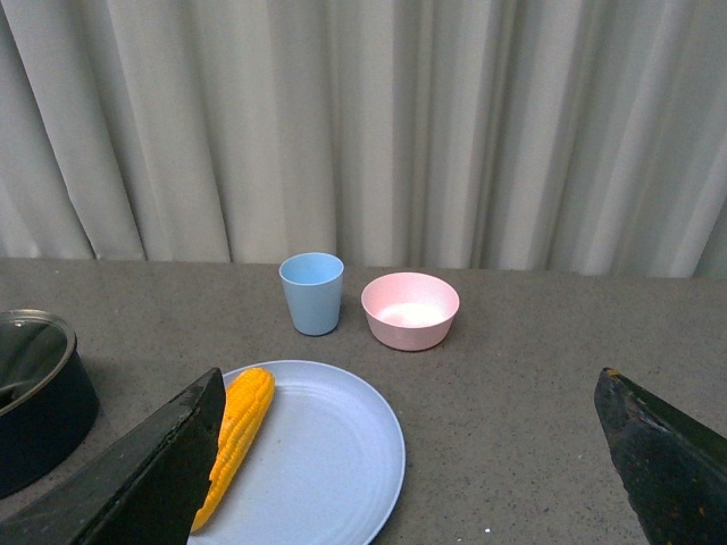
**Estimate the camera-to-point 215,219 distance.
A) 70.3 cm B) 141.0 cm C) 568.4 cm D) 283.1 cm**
A

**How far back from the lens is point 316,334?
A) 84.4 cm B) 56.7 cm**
B

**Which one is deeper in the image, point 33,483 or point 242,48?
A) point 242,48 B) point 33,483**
A

